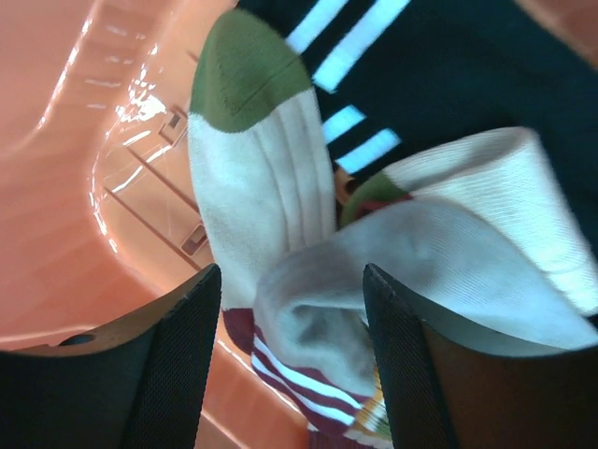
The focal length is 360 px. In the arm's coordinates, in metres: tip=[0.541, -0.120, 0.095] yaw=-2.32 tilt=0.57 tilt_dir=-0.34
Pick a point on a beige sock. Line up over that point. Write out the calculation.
Beige sock: pixel (420, 243)
Where the gripper would land: (301, 256)
Offset right in the picture ~ 0.049 m
Offset up in the picture ~ 0.013 m
Picture right, in the arm's axes = (cos(yaw), sin(yaw)) = (cos(-2.32), sin(-2.32)) = (-0.681, -0.732)
Picture up, in the arm's axes = (-sin(yaw), cos(yaw)) = (0.732, -0.681)
Move = offset right * picture right + offset up * picture up = 0.049 * (-0.681, -0.732) + 0.013 * (0.732, -0.681) = (-0.024, -0.045) m
Target = tip + move = (0.541, -0.120) + (-0.024, -0.045) = (0.517, -0.165) m
Distance to move = sqrt((-0.024)**2 + (-0.045)**2) = 0.051 m
Already lined up (within 0.02 m)? 0.051 >= 0.02, so no
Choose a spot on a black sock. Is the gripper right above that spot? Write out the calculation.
Black sock: pixel (448, 56)
Where the gripper would land: (301, 256)
Offset right in the picture ~ 0.055 m
Offset up in the picture ~ 0.082 m
Picture right, in the arm's axes = (cos(yaw), sin(yaw)) = (cos(-2.32), sin(-2.32)) = (-0.681, -0.732)
Picture up, in the arm's axes = (-sin(yaw), cos(yaw)) = (0.732, -0.681)
Move = offset right * picture right + offset up * picture up = 0.055 * (-0.681, -0.732) + 0.082 * (0.732, -0.681) = (0.023, -0.096) m
Target = tip + move = (0.541, -0.120) + (0.023, -0.096) = (0.564, -0.216) m
Distance to move = sqrt(0.023**2 + (-0.096)**2) = 0.099 m
Lined up (within 0.02 m)? 0.099 >= 0.02, so no
